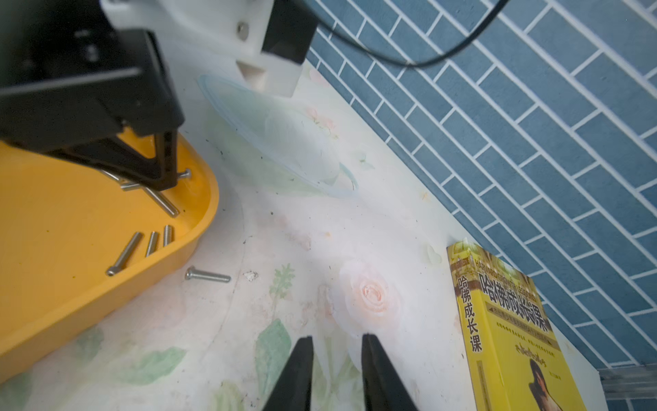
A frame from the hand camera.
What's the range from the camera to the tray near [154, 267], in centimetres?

14.0 centimetres

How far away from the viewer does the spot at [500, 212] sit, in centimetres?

47.4 centimetres

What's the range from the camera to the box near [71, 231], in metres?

0.172 metres

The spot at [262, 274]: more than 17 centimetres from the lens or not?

yes

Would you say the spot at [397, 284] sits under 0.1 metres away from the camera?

no

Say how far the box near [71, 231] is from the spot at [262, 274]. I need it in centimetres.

14.6 centimetres

